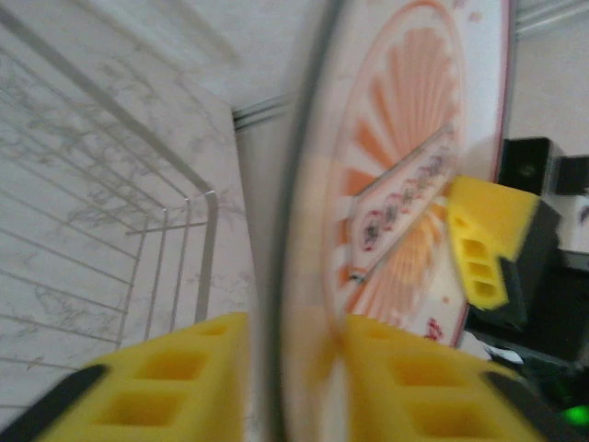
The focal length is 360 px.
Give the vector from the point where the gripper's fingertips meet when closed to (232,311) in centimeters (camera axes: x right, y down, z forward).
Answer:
(-10.2, 12.3, 50.2)

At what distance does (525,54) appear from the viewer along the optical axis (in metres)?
0.596

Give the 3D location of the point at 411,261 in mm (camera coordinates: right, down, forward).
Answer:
(44, 16, 134)

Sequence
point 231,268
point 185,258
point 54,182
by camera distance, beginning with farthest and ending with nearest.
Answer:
point 231,268 > point 185,258 > point 54,182

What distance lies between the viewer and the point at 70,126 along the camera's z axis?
1.252 feet

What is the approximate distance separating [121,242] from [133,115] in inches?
6.88

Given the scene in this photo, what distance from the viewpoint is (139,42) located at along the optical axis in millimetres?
505

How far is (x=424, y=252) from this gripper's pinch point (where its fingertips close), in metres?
0.072

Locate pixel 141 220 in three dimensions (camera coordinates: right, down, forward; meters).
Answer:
(-0.191, 0.001, 0.450)

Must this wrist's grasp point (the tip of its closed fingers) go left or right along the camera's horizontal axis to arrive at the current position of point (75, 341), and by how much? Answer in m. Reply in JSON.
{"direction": "left", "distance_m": 0.208}

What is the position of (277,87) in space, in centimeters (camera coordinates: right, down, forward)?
(-3.1, -25.5, 69.7)

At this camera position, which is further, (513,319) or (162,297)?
(162,297)

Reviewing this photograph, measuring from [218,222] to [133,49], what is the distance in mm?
286

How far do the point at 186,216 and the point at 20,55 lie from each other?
0.266 meters

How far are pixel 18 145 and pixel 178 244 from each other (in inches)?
8.84

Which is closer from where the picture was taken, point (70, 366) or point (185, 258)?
point (70, 366)

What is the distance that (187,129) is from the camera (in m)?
0.582

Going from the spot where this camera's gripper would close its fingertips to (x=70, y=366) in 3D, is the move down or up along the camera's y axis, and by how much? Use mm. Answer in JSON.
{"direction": "down", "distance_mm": 105}

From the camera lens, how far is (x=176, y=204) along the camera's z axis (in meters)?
0.520

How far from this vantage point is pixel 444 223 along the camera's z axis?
0.511 feet

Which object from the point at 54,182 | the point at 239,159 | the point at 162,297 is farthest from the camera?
the point at 239,159

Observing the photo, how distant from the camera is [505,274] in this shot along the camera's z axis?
15.2cm

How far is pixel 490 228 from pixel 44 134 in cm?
39.6

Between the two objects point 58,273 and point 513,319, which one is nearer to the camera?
point 513,319

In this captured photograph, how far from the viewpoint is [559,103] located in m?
0.573

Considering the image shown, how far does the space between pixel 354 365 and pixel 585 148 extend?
0.665 meters

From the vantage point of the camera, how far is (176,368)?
72 mm
